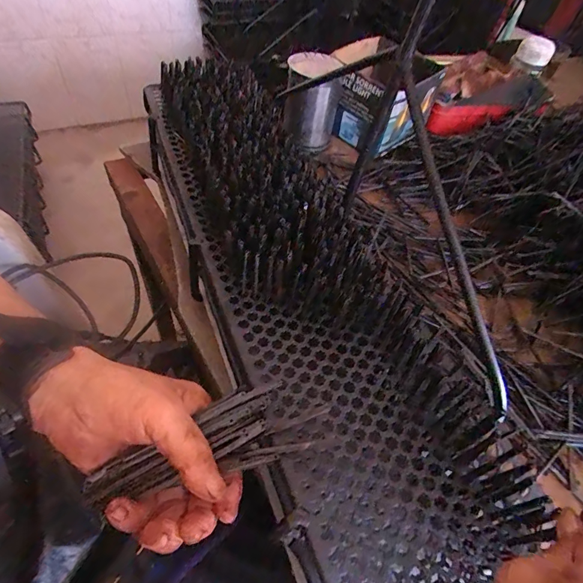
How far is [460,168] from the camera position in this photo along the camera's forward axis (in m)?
0.602

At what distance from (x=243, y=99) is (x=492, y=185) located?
36.6 cm

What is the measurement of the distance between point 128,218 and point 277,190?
0.837 ft

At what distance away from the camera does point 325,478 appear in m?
0.226

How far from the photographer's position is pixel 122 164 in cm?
52.3

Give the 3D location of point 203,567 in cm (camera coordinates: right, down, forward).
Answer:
(-7.0, 21.9, 30.6)

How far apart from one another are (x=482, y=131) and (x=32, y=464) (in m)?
0.728

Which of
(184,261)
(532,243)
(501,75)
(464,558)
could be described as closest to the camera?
(464,558)

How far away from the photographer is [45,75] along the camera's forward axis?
1.313 metres

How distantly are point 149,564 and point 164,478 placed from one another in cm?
11.8

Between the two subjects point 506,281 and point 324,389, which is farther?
point 506,281

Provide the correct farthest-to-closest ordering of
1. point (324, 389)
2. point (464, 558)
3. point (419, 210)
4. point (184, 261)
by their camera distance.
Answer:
point (419, 210), point (184, 261), point (324, 389), point (464, 558)

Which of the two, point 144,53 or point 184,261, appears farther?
point 144,53

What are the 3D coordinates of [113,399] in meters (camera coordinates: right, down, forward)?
(-0.094, 0.057, 0.204)

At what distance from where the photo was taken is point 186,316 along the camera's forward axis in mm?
389

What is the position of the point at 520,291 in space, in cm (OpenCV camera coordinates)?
(27.3, 0.0, 46.1)

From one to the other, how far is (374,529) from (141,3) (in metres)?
1.573

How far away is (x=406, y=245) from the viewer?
481 millimetres

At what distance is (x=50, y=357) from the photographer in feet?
0.712

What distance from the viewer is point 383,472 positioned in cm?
23.6

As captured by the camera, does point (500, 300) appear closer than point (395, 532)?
No

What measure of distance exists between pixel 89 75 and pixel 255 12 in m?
0.632

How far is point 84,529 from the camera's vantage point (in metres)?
0.282
